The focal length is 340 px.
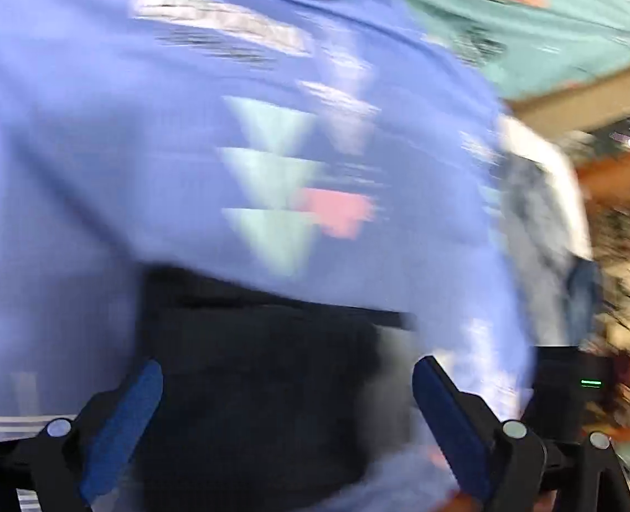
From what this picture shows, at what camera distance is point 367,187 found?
0.393m

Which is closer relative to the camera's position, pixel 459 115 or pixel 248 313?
pixel 248 313

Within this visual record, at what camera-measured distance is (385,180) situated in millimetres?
418

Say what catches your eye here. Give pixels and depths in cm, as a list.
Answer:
- pants (252, 412): 23.1 cm

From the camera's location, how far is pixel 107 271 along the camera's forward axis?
192 millimetres

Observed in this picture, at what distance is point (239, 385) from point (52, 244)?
16.0cm

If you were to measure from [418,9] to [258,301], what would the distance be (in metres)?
0.575

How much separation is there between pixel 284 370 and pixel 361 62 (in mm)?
389

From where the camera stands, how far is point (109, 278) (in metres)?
0.192

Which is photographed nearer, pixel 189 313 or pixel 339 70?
pixel 189 313

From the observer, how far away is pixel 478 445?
0.070 m

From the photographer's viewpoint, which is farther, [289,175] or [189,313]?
[289,175]

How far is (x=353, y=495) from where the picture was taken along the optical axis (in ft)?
0.951

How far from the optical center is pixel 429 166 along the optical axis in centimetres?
50.3

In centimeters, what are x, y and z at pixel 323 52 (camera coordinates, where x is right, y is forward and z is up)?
(1.5, 36.0, 24.4)

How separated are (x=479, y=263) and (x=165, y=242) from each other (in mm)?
570

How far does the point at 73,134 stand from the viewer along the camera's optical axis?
184 millimetres

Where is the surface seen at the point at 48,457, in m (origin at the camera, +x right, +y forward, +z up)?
(-0.058, 0.049, -0.045)
